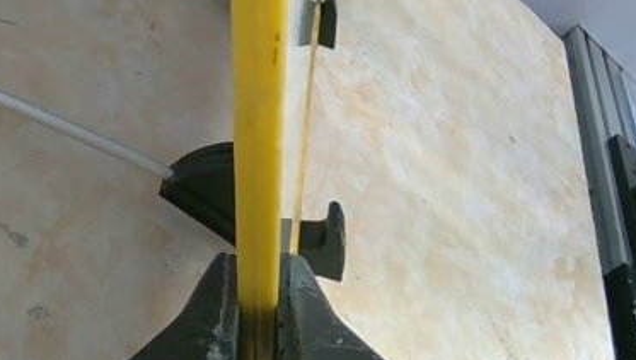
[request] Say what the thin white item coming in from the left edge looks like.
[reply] It looks like a thin, straight white rod or cable that meets a black part.
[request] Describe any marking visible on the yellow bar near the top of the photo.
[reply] There are small dark marks on the yellow bar near the top.
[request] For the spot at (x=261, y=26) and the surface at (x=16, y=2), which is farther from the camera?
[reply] The surface at (x=16, y=2)
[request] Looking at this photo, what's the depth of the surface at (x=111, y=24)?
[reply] 0.305 meters
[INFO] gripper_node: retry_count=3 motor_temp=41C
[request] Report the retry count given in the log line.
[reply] The retry count is 3.
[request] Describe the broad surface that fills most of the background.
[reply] It is a pale, smooth-looking surface in cream and beige tones.
